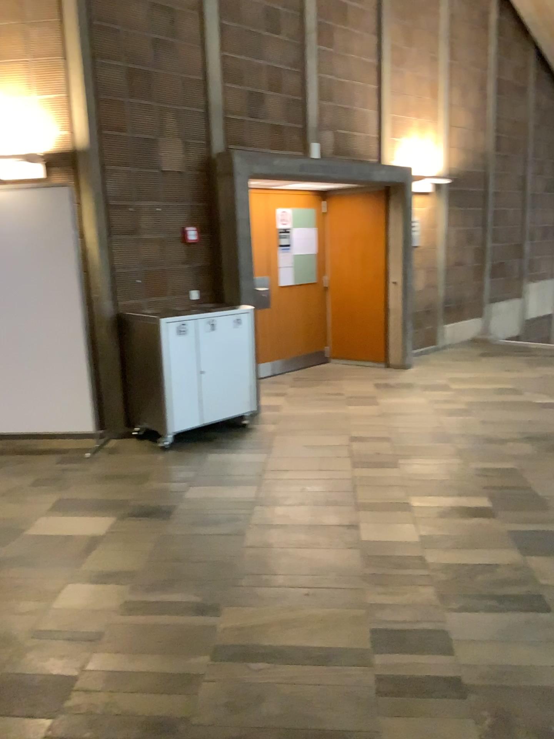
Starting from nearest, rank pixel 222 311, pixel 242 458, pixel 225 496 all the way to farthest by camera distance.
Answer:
pixel 225 496 → pixel 242 458 → pixel 222 311

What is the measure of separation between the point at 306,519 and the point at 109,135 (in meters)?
3.34

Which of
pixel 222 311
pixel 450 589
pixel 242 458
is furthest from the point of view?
pixel 222 311

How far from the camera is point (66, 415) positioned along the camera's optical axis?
4711 mm

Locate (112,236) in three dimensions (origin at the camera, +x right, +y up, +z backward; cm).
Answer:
(-129, 102, -479)

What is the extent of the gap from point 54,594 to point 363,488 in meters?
1.88

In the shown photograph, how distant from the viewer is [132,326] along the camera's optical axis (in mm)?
4723

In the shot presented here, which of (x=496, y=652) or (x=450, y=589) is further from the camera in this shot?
(x=450, y=589)

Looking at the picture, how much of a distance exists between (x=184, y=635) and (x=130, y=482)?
1717mm

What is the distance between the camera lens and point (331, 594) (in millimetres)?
2672

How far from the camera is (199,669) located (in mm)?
2236

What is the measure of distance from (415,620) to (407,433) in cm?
246

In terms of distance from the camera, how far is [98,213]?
4.62m

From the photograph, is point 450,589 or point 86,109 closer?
point 450,589

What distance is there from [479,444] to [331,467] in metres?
1.16

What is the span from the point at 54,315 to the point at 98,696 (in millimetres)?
3015

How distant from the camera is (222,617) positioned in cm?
254

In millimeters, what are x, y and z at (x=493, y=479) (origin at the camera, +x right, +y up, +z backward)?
(1348, -700, -3855)

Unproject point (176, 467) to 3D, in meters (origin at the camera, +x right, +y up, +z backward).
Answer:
(-0.71, -0.69, -4.26)

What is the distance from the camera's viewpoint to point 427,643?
91.7 inches

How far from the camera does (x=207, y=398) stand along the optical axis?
16.2 ft

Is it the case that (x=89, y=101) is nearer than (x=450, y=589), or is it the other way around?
(x=450, y=589)

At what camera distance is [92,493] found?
12.6 feet
